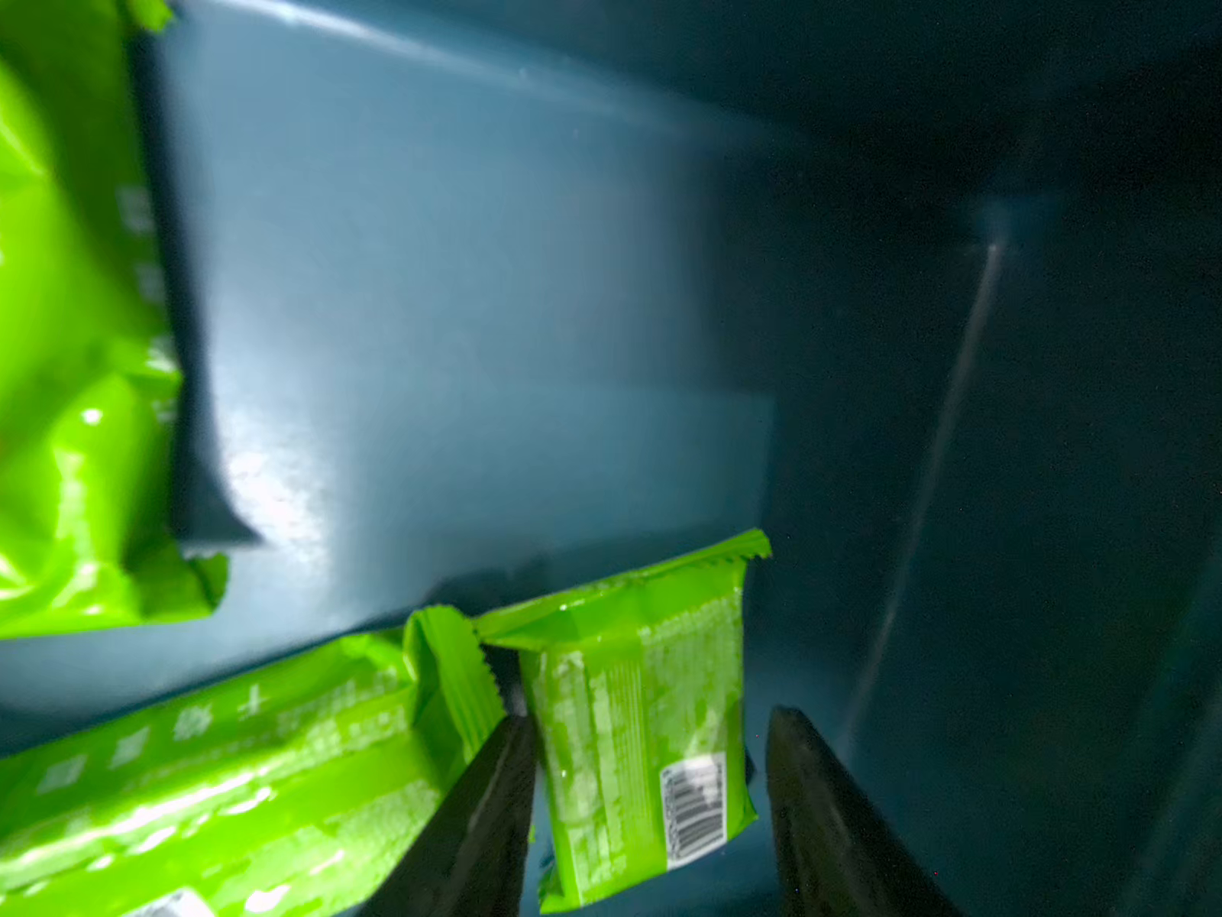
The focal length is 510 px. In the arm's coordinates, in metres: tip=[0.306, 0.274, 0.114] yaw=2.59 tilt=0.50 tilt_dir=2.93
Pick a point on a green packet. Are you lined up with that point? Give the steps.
Green packet: pixel (626, 762)
Going straight down, the gripper lands at: (641, 733)
Error right in the picture ≈ -0.003 m
Error up in the picture ≈ -0.005 m
Picture right, in the arm's axes = (cos(yaw), sin(yaw)) = (cos(2.59), sin(2.59)) = (-0.852, 0.524)
Picture up, in the arm's axes = (-sin(yaw), cos(yaw)) = (-0.524, -0.852)
Move = error right × picture right + error up × picture up = -0.003 × (-0.852, 0.524) + (-0.005) × (-0.524, -0.852) = (0.005, 0.003) m
Target = tip + move = (0.306, 0.274) + (0.005, 0.003) = (0.311, 0.277) m
Length of the move = √(0.005² + 0.003²) = 0.006 m
Lined up (within 0.02 m)? 0.006 < 0.02, so yes
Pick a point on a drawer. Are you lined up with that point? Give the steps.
Drawer: pixel (473, 318)
Going straight down, the gripper lands at: (641, 733)
Error right in the picture ≈ -0.021 m
Error up in the picture ≈ 0.070 m
Picture right, in the arm's axes = (cos(yaw), sin(yaw)) = (cos(2.59), sin(2.59)) = (-0.852, 0.524)
Picture up, in the arm's axes = (-sin(yaw), cos(yaw)) = (-0.524, -0.852)
Move = error right × picture right + error up × picture up = -0.021 × (-0.852, 0.524) + 0.070 × (-0.524, -0.852) = (-0.019, -0.071) m
Target = tip + move = (0.306, 0.274) + (-0.019, -0.071) = (0.287, 0.203) m
Length of the move = √((-0.019)² + (-0.071)²) = 0.073 m
Lined up (within 0.02 m)? 0.073 ≥ 0.02, so no
